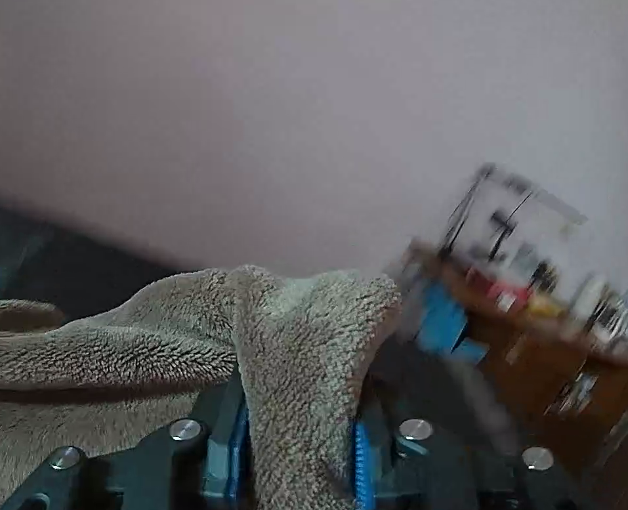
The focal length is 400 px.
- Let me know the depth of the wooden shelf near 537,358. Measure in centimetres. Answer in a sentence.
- The wooden shelf near 537,358 sits 165.8 cm from the camera.
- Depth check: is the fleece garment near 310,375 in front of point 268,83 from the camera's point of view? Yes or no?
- Yes
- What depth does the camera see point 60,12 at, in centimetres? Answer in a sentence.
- Along the camera's viewing axis, point 60,12 is 104.2 cm out.
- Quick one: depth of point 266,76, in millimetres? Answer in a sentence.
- The estimated depth of point 266,76 from the camera is 1332 mm.
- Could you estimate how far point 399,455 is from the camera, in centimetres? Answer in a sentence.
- Looking through the camera, point 399,455 is about 7.9 cm away.
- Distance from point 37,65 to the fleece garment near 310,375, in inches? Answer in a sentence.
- distance from the fleece garment near 310,375 to point 37,65 is roughly 62.9 in
